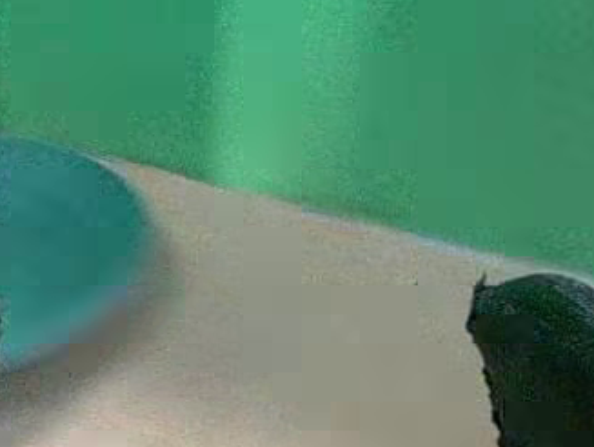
Input: If you stretched a string from the spot at (53, 426) straight to the spot at (128, 429), how long would it be in centimeters?
Output: approx. 2.6 cm
Input: Give the 3D distance separating the spot at (298, 231) and the spot at (351, 11). Report lengths in centimeters.
Output: approx. 11.1 cm
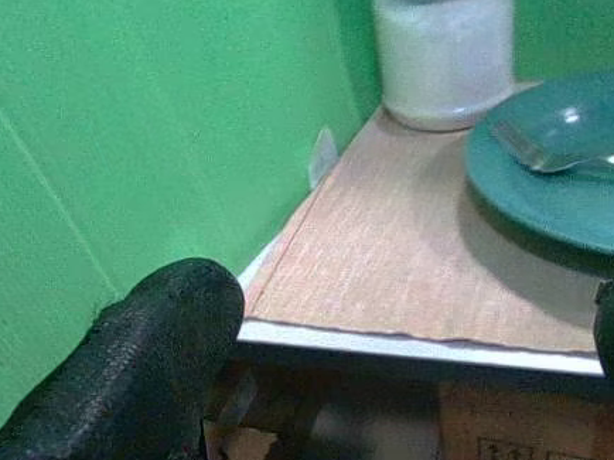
Input: If you stretched a string from the spot at (181, 55) straight to the spot at (508, 9), how long would it be in centimeters?
Output: approx. 24.6 cm
Input: Give the 3D distance separating the spot at (67, 153) and the spot at (166, 20). Report lengths in centimeters.
Output: approx. 8.6 cm
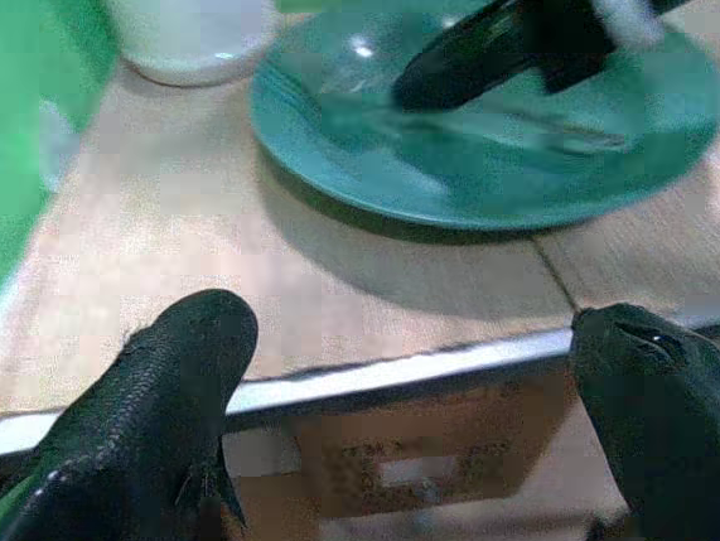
Input: If you stretched a string from the spot at (88, 158) straight to the spot at (257, 270), how long would it be in centimeters?
Output: approx. 13.4 cm
Input: Give the 3D distance separating the spot at (174, 305) and the spot at (438, 237). Report lengths in centimeters.
Output: approx. 14.4 cm
